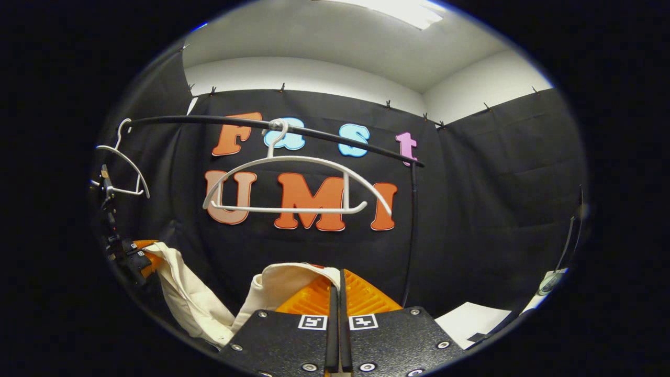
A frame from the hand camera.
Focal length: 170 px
Q1. For this image, determine the depth of the black rail at (340, 139).
A1. 37.9 cm

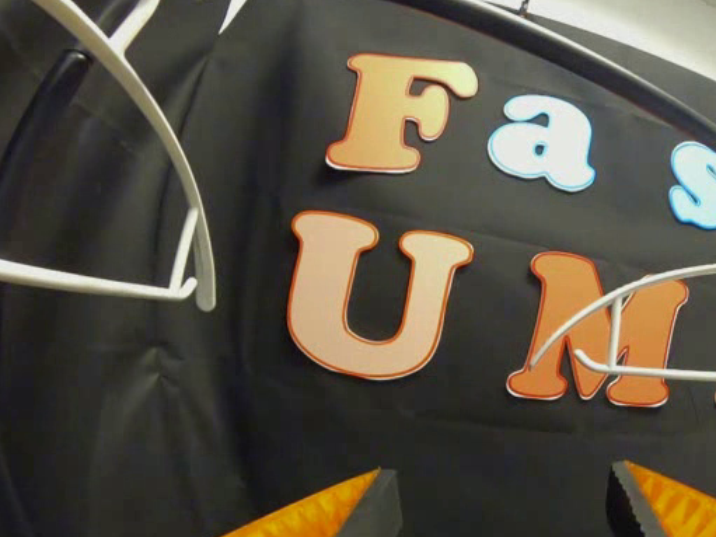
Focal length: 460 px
Q2. For this image, determine the depth of the black rail at (477, 18).
A2. 19.3 cm

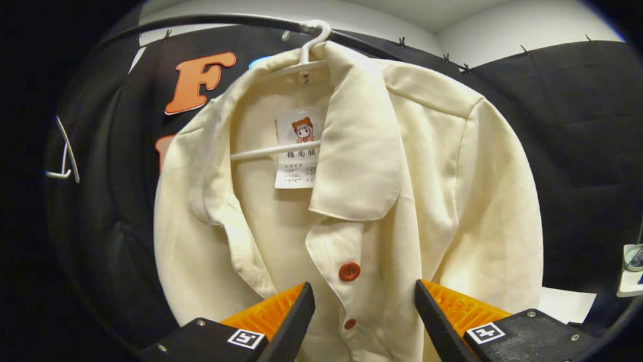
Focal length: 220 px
Q3. For this image, determine the depth of the cream jacket at (357, 208).
A3. 14.7 cm

